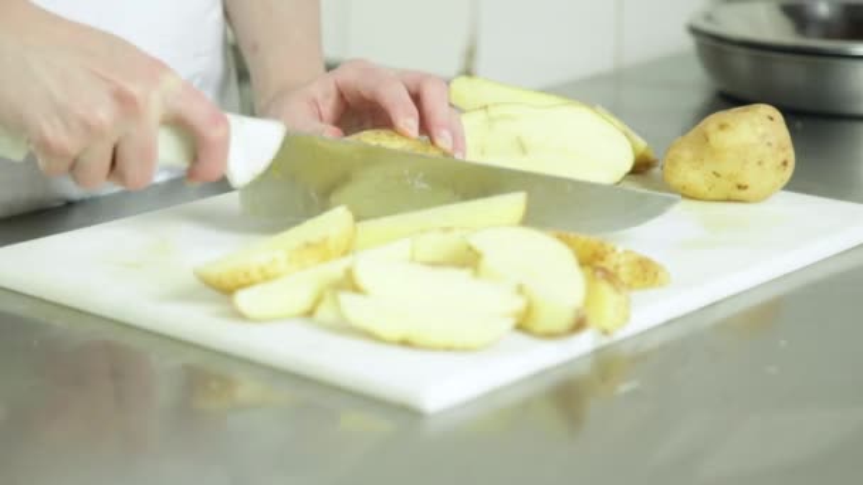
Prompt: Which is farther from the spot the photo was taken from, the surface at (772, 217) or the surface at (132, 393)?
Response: the surface at (772, 217)

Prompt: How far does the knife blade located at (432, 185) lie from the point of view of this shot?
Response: 1196mm

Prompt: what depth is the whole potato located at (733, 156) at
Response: 1243mm

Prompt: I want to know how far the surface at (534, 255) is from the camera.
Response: 1057mm

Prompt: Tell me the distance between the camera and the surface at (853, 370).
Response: 1034mm

